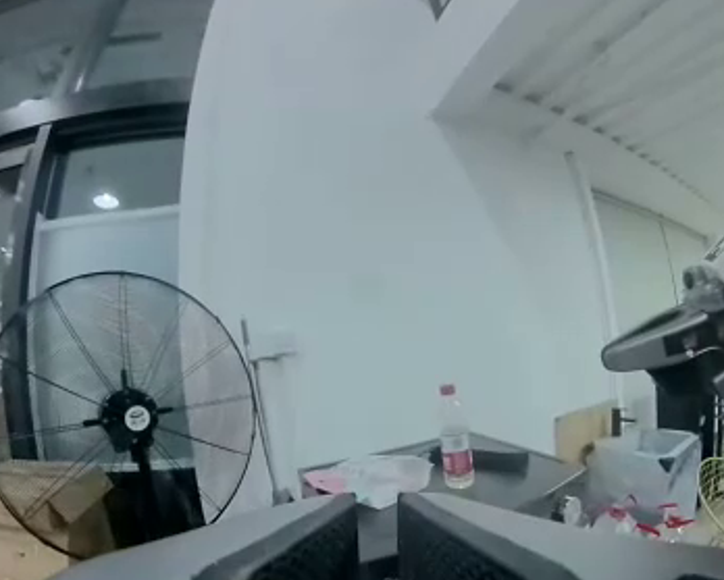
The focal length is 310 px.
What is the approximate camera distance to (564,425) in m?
1.405

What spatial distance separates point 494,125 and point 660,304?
7.218ft

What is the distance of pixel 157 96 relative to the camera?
1.466 meters

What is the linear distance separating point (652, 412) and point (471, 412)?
1.861 meters

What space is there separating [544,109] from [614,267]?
4.129 ft

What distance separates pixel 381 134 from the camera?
1476 mm

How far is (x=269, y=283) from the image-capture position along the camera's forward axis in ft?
3.846

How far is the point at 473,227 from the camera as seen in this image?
1504 millimetres

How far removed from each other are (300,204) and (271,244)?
0.209 m

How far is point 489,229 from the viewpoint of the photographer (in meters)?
1.534

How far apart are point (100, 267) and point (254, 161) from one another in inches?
35.91

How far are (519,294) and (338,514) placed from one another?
64.23 inches

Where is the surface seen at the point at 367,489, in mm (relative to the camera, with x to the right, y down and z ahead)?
(6, 388, 534)

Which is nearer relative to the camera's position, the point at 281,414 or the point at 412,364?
the point at 281,414

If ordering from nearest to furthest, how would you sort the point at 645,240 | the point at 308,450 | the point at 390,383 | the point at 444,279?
the point at 308,450 < the point at 390,383 < the point at 444,279 < the point at 645,240

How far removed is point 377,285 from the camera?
4.232 feet

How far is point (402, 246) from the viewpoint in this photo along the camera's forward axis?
136.6 cm

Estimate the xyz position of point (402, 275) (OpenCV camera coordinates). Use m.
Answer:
(0.171, -0.064, 1.332)

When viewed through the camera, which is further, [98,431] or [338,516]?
[98,431]

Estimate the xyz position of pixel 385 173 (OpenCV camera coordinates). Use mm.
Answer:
(105, -537, 1427)

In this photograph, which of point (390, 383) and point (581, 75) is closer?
point (390, 383)

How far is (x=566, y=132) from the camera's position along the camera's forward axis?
1882 mm

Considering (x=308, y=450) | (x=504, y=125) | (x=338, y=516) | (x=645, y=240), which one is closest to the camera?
(x=338, y=516)
